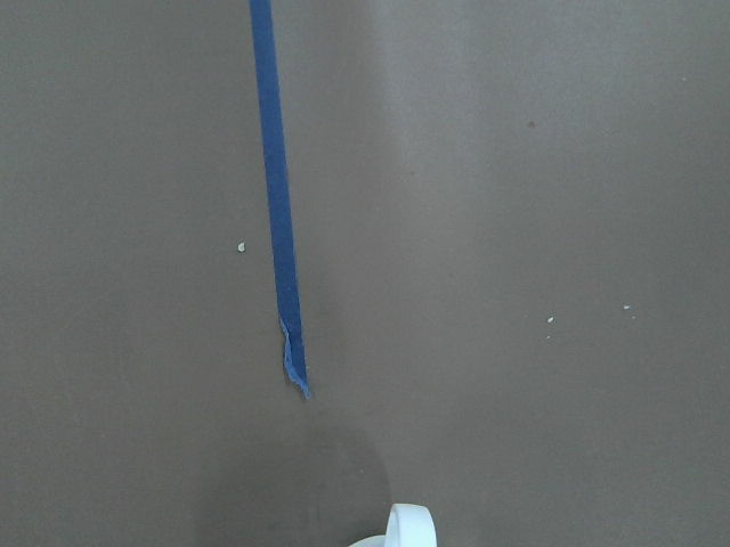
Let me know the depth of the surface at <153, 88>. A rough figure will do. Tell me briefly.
24 cm, roughly.
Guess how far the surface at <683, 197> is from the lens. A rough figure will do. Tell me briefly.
25 cm, roughly.
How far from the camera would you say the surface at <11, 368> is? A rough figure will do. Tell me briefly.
That's 23 cm.
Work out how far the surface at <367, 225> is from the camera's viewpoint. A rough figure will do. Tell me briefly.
24 cm.
